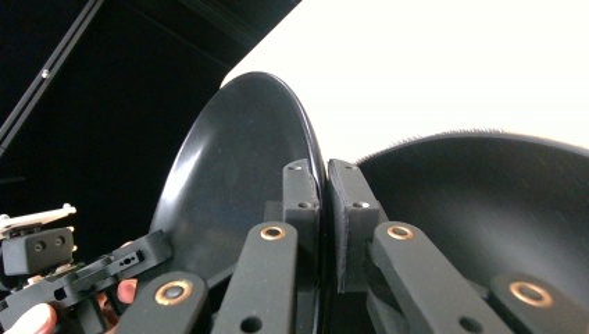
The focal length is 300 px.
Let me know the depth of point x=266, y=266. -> 60 millimetres
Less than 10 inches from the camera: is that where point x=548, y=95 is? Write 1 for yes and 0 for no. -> 1
